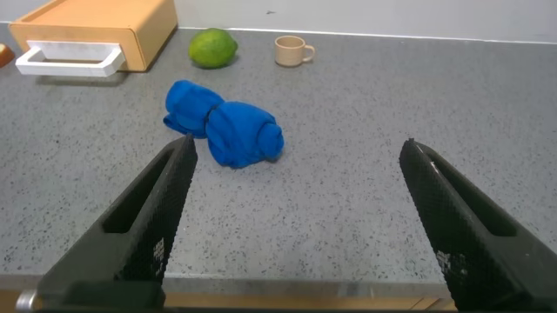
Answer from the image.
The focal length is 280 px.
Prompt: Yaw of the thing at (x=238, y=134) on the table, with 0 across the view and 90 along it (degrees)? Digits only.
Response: 33

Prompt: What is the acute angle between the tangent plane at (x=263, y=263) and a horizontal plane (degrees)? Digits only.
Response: 0

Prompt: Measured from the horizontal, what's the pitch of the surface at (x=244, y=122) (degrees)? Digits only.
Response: 22

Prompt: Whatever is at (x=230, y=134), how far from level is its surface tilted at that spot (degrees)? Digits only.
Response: 53

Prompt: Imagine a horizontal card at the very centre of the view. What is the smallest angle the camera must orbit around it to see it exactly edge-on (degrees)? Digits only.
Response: 45

